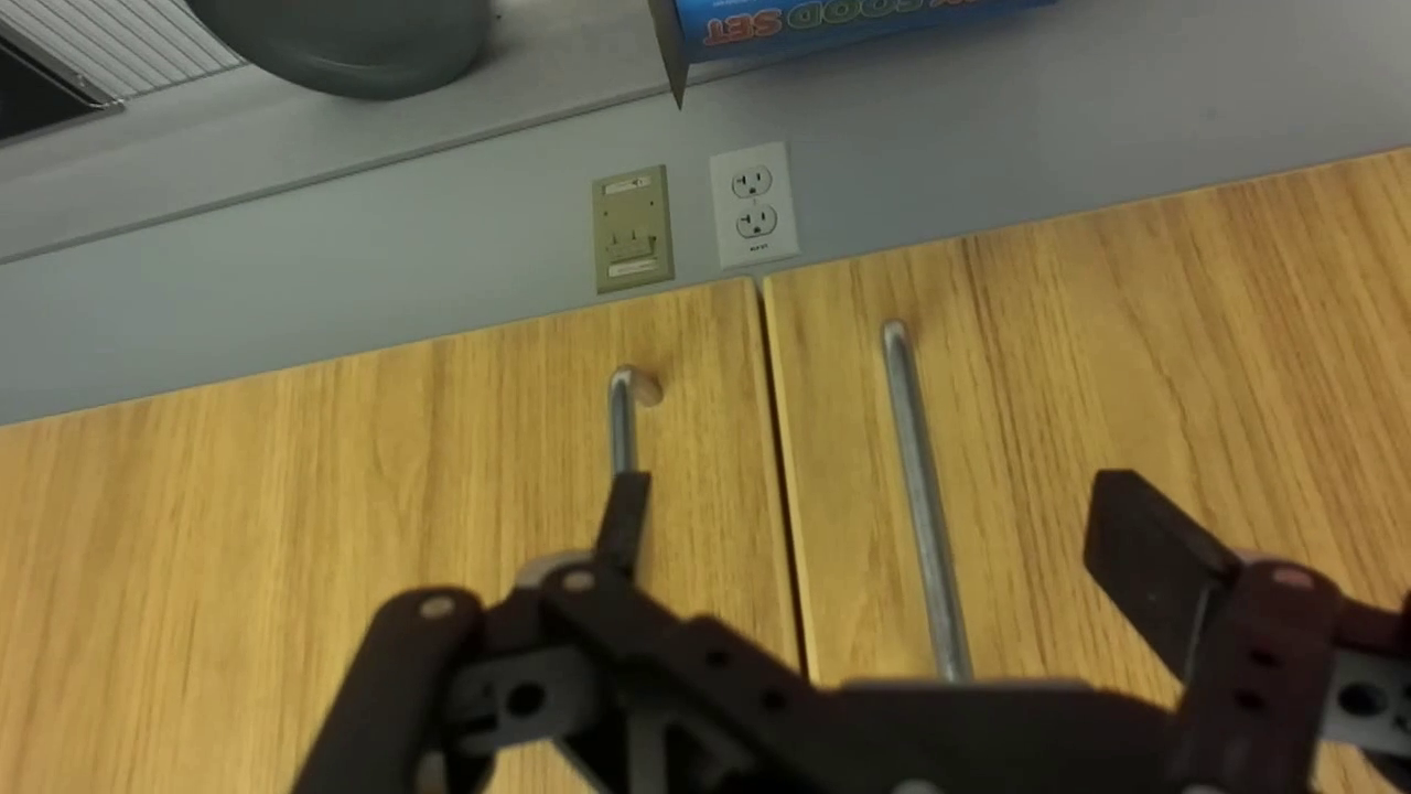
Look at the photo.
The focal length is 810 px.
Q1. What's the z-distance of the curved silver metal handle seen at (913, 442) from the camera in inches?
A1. The curved silver metal handle seen at (913, 442) sits 8.0 inches from the camera.

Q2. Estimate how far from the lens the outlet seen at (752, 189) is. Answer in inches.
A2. The distance from the camera to the outlet seen at (752, 189) is 26.8 inches.

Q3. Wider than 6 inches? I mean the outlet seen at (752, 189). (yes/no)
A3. No

